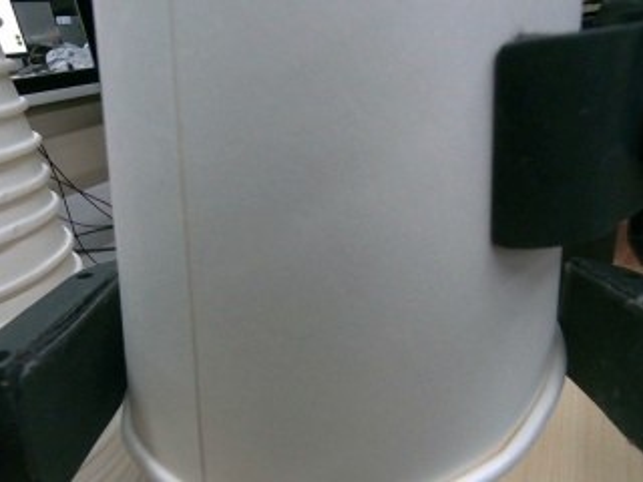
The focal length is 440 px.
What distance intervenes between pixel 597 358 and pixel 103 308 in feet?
0.284

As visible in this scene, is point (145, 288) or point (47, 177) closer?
point (145, 288)

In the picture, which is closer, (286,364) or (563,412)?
(286,364)

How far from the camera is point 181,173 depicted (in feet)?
0.167

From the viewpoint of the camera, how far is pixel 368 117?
0.151 feet

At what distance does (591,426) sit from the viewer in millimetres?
266

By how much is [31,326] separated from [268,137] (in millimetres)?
49

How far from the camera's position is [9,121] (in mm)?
144

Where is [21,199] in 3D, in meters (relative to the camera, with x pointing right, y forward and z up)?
(-0.105, 0.150, 0.014)

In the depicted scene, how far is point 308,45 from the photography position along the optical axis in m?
0.044

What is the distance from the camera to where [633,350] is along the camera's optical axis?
0.070 meters

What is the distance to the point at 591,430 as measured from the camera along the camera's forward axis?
26.4cm

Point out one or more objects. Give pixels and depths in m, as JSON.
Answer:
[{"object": "cup", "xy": [330, 231], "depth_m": 0.049}]

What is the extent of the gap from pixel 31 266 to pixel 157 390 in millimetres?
120

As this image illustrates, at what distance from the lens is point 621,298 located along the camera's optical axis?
0.072 metres

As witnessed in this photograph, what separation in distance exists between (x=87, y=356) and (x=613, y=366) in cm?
8.8

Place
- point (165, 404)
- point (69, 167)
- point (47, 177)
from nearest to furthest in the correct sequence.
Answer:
1. point (165, 404)
2. point (47, 177)
3. point (69, 167)

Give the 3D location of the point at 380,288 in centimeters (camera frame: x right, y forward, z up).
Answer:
(0.7, 5.1, -0.5)
